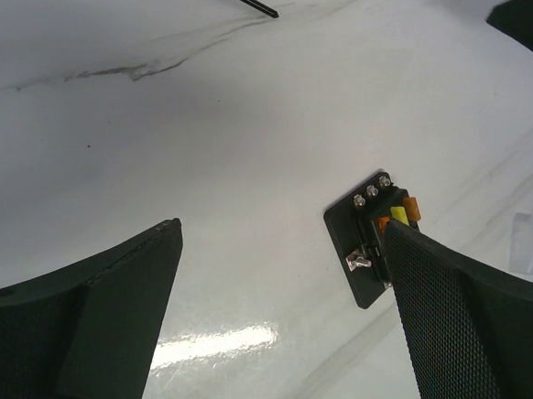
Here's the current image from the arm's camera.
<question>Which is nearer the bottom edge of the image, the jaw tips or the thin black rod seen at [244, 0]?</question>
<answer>the jaw tips</answer>
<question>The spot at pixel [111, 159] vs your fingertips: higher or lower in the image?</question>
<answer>higher</answer>
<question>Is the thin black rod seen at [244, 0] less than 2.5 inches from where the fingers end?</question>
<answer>no</answer>
